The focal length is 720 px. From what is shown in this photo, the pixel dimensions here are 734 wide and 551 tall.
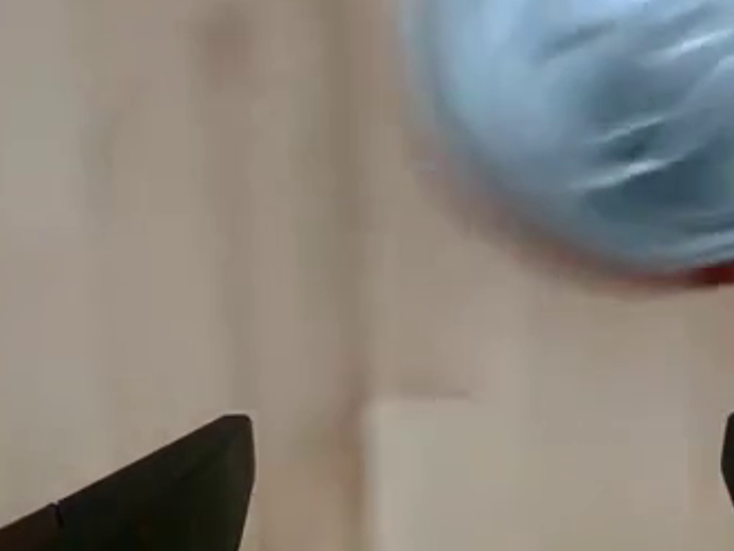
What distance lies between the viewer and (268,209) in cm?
21.3

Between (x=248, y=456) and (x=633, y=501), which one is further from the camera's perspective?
(x=633, y=501)

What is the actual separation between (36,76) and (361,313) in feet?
0.424

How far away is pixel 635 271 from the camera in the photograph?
17.8cm

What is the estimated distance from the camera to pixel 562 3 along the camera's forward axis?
178mm

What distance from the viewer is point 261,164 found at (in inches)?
8.35

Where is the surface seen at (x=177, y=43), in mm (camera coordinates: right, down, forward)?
(-54, -67, 218)

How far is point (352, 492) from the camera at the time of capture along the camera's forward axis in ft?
0.700

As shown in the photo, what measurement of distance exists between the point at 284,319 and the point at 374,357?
0.030 meters

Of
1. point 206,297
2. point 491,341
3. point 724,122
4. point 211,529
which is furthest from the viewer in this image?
point 206,297

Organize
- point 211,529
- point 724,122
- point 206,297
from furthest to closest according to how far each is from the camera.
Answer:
point 206,297, point 724,122, point 211,529

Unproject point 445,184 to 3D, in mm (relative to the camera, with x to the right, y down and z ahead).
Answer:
(22, -24, 193)

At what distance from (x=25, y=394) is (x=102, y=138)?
0.307 feet

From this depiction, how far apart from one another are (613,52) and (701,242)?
5.2cm

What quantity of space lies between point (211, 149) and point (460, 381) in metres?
0.100

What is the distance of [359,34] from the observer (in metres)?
0.198

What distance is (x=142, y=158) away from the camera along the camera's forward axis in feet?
0.743

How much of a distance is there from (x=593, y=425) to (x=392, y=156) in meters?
0.091

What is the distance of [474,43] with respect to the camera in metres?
0.187

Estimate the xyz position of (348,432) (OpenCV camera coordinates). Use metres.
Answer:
(-0.005, 0.047, 0.212)

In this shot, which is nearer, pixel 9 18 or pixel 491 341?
pixel 491 341

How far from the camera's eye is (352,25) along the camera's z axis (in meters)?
0.198
